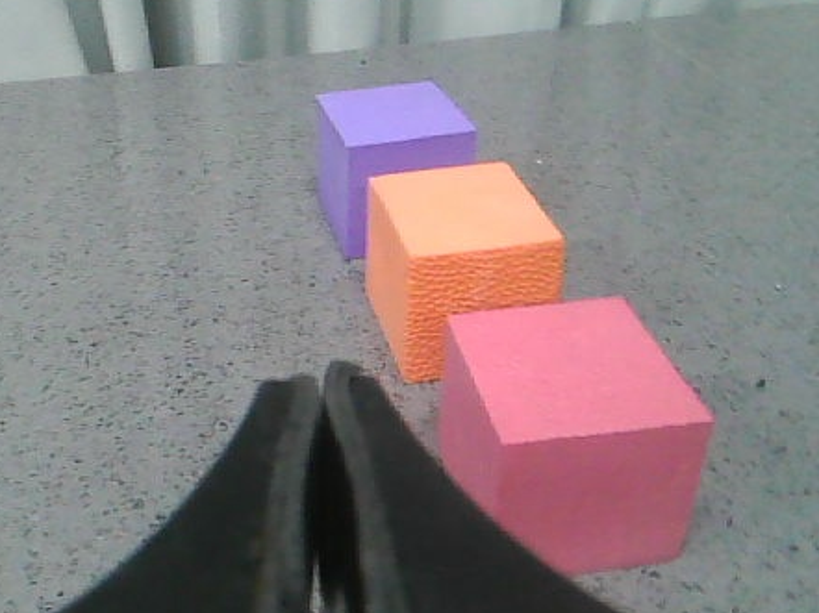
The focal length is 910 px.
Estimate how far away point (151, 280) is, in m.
0.42
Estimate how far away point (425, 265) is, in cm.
32.3
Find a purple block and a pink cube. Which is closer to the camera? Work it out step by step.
Purple block: pixel (399, 128), depth ≈ 41.0 cm
Pink cube: pixel (571, 430), depth ≈ 24.6 cm
Comparison: 24.6 < 41.0
Closer: pink cube
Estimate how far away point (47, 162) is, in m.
0.52
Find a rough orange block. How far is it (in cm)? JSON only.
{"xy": [460, 239], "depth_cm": 32.9}
